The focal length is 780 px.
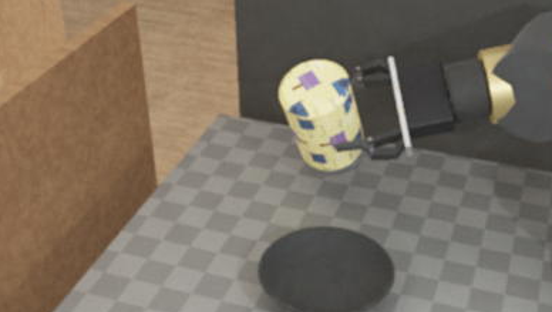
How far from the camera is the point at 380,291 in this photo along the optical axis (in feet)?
2.56

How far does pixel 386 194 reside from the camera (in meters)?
0.95

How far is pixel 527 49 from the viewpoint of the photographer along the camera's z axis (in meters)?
0.79

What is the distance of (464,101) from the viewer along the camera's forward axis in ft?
2.75

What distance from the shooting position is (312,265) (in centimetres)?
83.4

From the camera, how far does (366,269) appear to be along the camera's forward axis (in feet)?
2.69

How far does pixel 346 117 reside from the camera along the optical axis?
2.780 ft
